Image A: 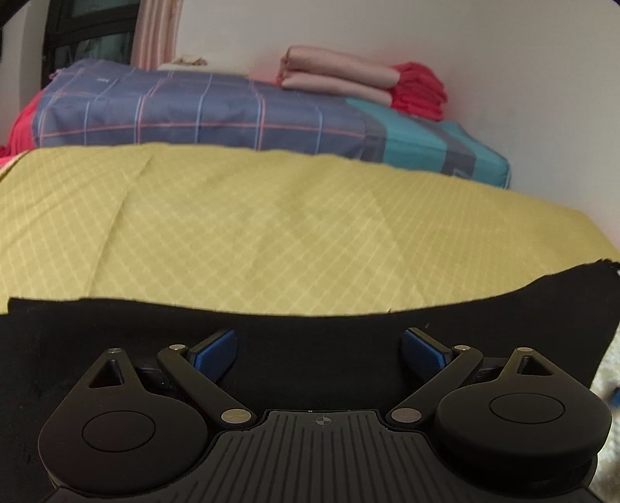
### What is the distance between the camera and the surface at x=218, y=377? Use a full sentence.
The surface at x=218, y=377 appears at a camera distance of 11.7 centimeters.

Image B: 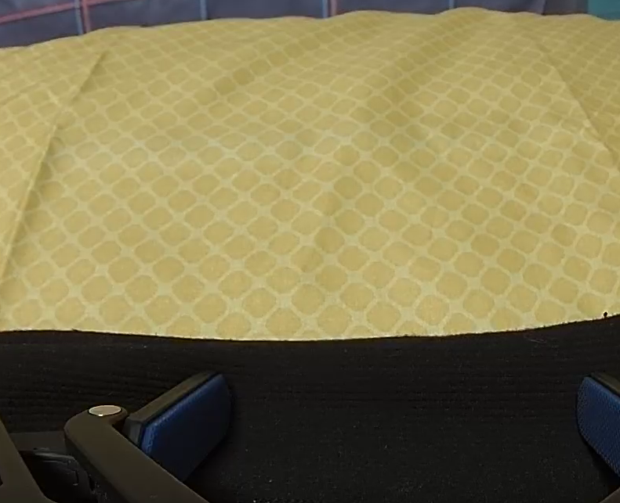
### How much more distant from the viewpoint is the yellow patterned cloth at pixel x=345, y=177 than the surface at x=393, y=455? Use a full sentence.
The extra depth of the yellow patterned cloth at pixel x=345, y=177 over the surface at x=393, y=455 is 9.3 centimeters.

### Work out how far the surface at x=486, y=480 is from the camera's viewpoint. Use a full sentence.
In this image, the depth of the surface at x=486, y=480 is roughly 12.6 centimeters.

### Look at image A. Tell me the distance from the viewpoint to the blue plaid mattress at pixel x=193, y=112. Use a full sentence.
As far as I can tell, the blue plaid mattress at pixel x=193, y=112 is 62.0 centimeters from the camera.

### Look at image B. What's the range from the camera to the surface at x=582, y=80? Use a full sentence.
The surface at x=582, y=80 appears at a camera distance of 27.4 centimeters.

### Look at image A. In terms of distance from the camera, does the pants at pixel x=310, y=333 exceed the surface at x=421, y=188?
no

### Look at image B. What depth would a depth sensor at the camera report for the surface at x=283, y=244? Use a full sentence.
The surface at x=283, y=244 has a depth from the camera of 20.2 centimeters.

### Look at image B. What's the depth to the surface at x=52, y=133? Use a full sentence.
The surface at x=52, y=133 appears at a camera distance of 24.4 centimeters.

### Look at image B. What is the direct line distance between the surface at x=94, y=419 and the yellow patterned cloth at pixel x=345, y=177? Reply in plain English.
Straight-line distance, the surface at x=94, y=419 to the yellow patterned cloth at pixel x=345, y=177: 14.8 centimeters.

